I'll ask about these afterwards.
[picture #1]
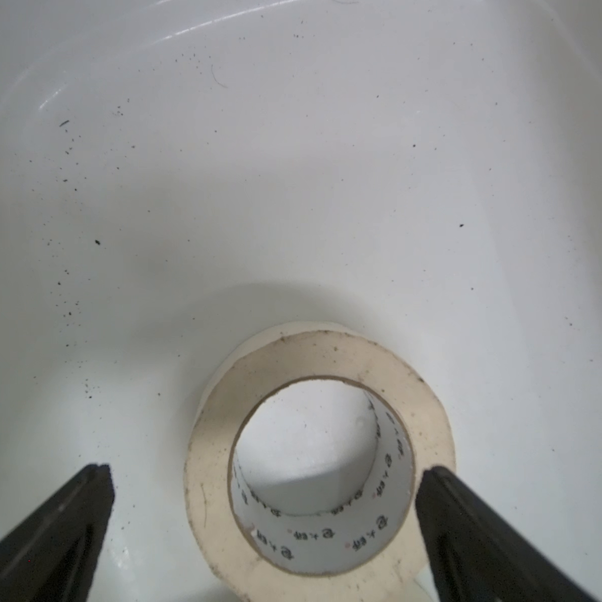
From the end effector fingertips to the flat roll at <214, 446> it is 2.0 inches.
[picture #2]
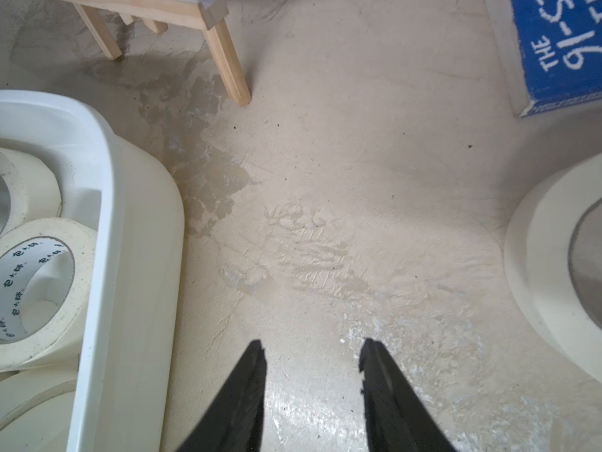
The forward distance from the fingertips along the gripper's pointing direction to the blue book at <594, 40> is 4.6 inches.
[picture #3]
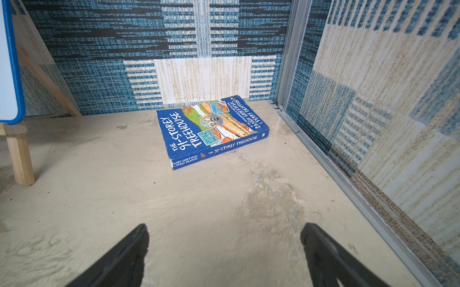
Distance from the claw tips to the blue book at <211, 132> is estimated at 8.9 inches.
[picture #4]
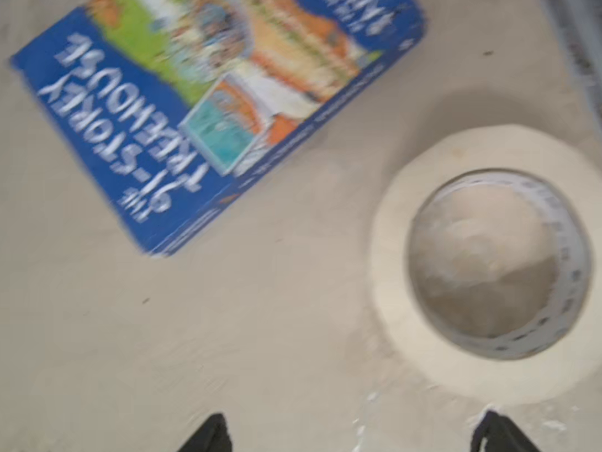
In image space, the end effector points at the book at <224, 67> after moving up.
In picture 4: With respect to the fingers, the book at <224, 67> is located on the left.
